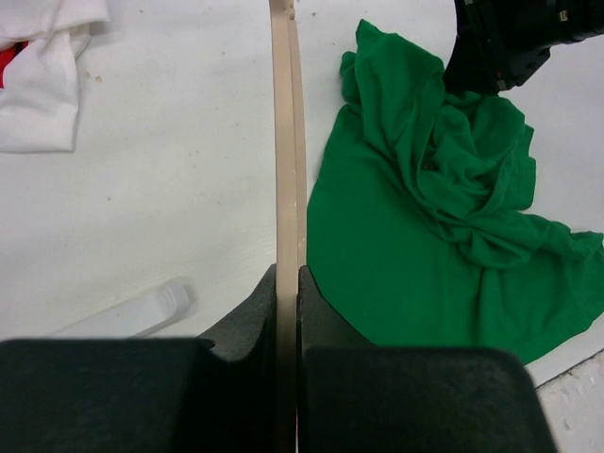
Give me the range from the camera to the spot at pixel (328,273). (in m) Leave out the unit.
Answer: 0.367
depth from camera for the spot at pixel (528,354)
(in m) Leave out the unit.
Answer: 0.377
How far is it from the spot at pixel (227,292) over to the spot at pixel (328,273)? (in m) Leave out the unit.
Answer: 0.100
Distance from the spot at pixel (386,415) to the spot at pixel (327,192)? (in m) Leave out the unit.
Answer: 0.363
